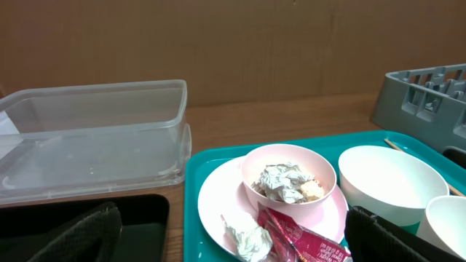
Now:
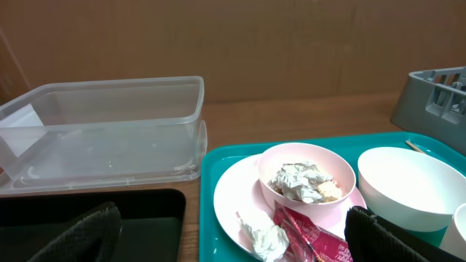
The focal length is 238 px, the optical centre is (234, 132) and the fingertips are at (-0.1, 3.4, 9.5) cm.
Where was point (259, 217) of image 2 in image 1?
[244, 219]
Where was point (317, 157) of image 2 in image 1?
[299, 158]
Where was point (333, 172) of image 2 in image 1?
[315, 171]
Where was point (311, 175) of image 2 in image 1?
[293, 175]
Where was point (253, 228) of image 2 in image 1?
[237, 231]
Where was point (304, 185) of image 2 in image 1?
[286, 186]
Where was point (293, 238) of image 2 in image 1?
[276, 238]
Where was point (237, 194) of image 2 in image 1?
[222, 197]
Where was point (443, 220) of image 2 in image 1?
[417, 214]
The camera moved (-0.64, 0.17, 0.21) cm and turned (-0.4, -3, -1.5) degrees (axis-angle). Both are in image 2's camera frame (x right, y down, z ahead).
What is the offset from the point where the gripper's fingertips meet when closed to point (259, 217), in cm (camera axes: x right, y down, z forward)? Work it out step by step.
In image 1: (244, 219)
Lens distortion: small
With the camera's turn undone = (244, 219) rotated by (0.4, 3, 1.5) degrees = (254, 218)
Disparity in x = 254 − 259 = -5 px, too small to triangulate
Estimated depth ≈ 27.0 cm
Right of the camera = (x − centre x) × depth / focal length = (259 − 234) × 27.0 / 238 = 2.8 cm
Down from the camera = (y − centre y) × depth / focal length = (217 − 132) × 27.0 / 238 = 9.6 cm
From the fingertips = (right, down, depth) − fingertips = (2.8, 9.6, 27.0) − (-0.1, 3.4, 9.5) = (2.9, 6.2, 17.5) cm
Between the fingers? no
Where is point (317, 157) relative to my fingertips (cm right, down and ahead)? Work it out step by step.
In image 1: (299, 158)
Lens distortion: small
With the camera's turn undone = (299, 158) rotated by (0.4, 3, 1.5) degrees = (312, 159)
Disparity in x = 312 − 317 = -5 px, too small to triangulate
Estimated depth ≈ 33.6 cm
Right of the camera = (x − centre x) × depth / focal length = (317 − 234) × 33.6 / 238 = 11.7 cm
Down from the camera = (y − centre y) × depth / focal length = (157 − 132) × 33.6 / 238 = 3.5 cm
From the fingertips = (right, down, depth) − fingertips = (11.7, 3.5, 33.6) − (-0.1, 3.4, 9.5) = (11.8, 0.1, 24.1) cm
Between the fingers? no
